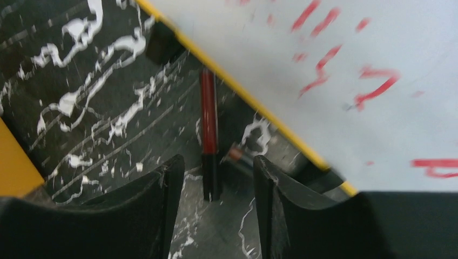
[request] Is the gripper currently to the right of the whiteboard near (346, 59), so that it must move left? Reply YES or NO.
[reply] NO
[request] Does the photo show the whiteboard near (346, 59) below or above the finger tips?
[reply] above
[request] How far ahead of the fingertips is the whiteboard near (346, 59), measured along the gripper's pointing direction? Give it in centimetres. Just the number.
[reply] 1.6
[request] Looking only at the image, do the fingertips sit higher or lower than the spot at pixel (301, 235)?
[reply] higher
